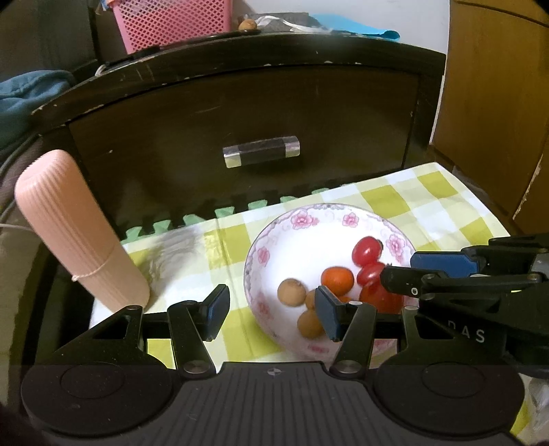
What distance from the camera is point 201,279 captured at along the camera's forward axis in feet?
0.92

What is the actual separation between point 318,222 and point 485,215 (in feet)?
0.90

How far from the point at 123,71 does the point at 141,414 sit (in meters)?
0.28

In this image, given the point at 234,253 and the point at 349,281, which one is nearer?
the point at 349,281

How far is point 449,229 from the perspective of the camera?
0.967 feet

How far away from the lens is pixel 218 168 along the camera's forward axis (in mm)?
306

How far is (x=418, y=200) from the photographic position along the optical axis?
33.1 centimetres

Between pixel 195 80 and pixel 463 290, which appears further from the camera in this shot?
pixel 195 80

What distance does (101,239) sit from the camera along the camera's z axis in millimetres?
177

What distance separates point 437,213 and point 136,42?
1.918 ft

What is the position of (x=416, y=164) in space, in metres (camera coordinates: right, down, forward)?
(0.235, -0.113, 0.367)

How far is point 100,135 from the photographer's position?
0.757 ft

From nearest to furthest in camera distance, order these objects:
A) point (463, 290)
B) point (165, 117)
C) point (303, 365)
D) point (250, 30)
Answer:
point (303, 365) < point (463, 290) < point (165, 117) < point (250, 30)

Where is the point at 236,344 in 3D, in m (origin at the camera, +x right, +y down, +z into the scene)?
(-0.036, 0.107, 0.228)

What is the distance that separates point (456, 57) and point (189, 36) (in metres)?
0.81

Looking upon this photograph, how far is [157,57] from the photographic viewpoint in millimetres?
192

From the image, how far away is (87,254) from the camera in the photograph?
6.47 inches

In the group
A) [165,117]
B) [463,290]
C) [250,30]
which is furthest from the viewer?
[250,30]

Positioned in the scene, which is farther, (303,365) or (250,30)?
(250,30)

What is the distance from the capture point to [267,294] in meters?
0.25

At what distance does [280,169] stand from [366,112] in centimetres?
13.7

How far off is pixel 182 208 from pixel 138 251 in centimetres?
8.4

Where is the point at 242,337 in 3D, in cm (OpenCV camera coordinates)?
(-3.0, 10.1, 23.3)
